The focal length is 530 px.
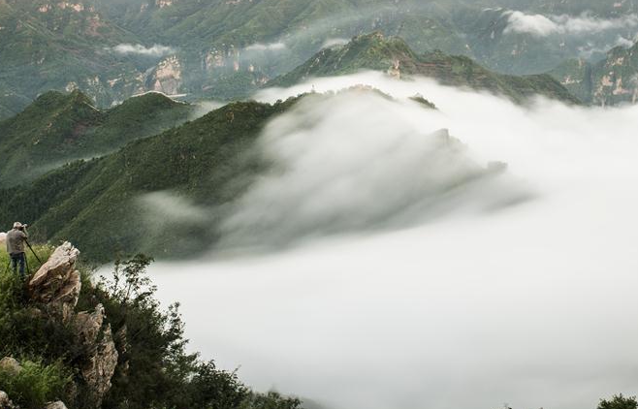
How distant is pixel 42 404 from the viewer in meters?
20.1

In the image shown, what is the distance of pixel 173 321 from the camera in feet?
157

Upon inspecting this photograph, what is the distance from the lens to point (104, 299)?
34.7m

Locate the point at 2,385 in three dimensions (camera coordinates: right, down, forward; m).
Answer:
(-11.40, 6.49, 19.75)

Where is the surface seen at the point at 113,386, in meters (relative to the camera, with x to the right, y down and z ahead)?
(-11.08, 9.79, 29.52)

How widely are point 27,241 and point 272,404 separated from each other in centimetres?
2539

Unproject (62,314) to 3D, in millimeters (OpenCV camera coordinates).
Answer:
(-12186, 5197, 25813)

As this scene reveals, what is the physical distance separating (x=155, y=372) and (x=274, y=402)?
45.2 ft

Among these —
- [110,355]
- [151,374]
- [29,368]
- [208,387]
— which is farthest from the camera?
[208,387]

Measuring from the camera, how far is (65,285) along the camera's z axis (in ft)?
87.3

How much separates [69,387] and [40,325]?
3.04 metres

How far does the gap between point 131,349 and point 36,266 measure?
31.8ft

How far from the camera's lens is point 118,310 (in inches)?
1413

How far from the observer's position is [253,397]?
59569 millimetres

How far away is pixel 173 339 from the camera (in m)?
43.7

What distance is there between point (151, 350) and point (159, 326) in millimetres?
6711

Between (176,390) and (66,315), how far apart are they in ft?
41.8

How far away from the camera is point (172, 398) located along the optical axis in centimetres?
3515

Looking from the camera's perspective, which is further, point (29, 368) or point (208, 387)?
point (208, 387)

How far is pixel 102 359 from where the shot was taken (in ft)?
91.0

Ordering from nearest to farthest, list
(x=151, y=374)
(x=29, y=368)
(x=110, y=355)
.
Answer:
1. (x=29, y=368)
2. (x=110, y=355)
3. (x=151, y=374)
